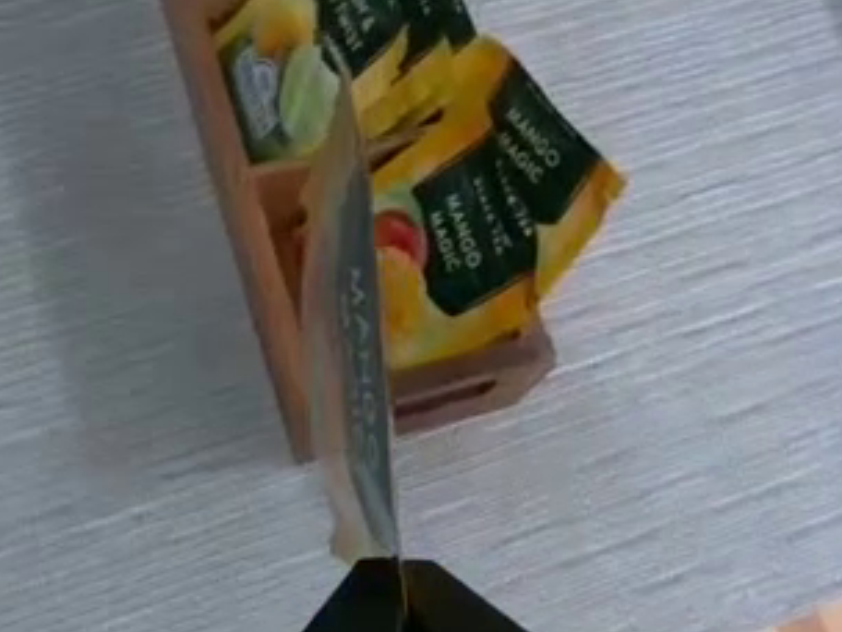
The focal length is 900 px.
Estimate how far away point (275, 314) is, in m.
0.272
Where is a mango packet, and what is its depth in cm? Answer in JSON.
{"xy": [494, 192], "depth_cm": 25.2}
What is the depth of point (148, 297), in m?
0.310
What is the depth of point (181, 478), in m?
0.298
